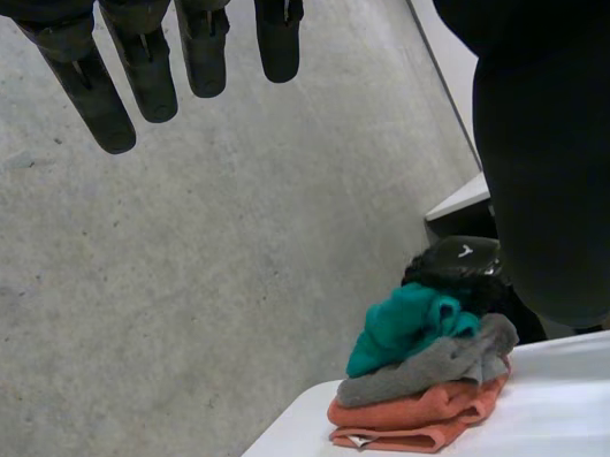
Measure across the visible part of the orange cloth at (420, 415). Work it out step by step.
Real span: about 6.6 cm
Edge pixels: (417, 395), (426, 452)
Span in the image = sqrt((426 - 417)^2 + (452 - 395)^2) = 58 px
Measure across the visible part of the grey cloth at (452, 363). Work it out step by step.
Real span: about 22.7 cm
Edge pixels: (361, 406), (516, 334)
Span in the image = sqrt((516 - 361)^2 + (406 - 334)^2) = 171 px
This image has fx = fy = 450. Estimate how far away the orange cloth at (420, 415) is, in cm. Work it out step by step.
Distance from the camera = focal length * real span / span in the image = 450 * 6.6 / 58 = 51.2 cm
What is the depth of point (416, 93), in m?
2.124
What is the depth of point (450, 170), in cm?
217.3
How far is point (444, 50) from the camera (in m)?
2.384
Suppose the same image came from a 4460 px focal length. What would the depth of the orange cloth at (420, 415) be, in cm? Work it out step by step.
Distance from the camera = focal length * real span / span in the image = 4460 * 6.6 / 58 = 507.5 cm
